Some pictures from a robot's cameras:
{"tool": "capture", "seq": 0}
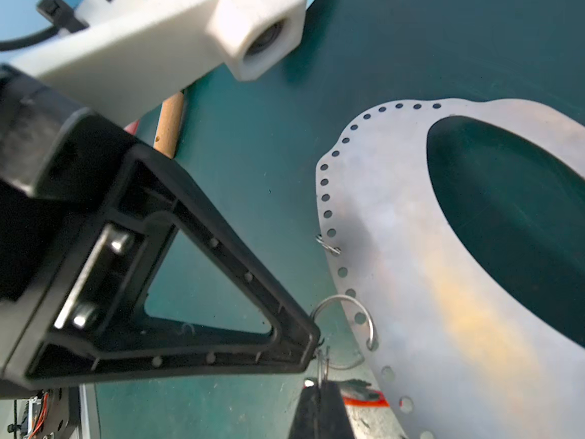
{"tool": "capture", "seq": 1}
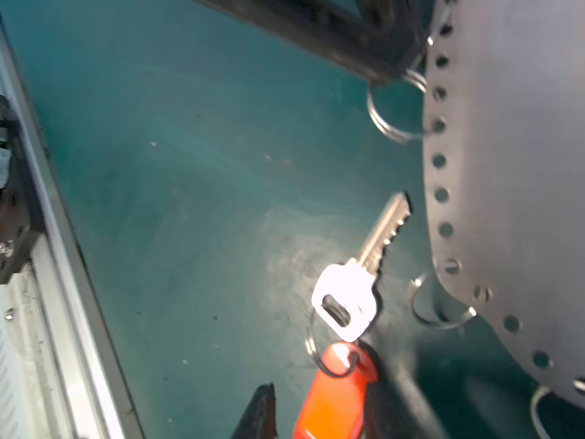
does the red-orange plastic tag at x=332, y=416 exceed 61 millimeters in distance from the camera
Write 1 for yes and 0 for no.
1
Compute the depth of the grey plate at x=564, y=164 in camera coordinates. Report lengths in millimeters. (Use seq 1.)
91
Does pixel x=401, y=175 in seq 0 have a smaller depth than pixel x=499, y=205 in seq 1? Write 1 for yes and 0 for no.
0
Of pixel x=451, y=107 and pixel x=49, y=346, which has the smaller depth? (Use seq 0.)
pixel x=49, y=346
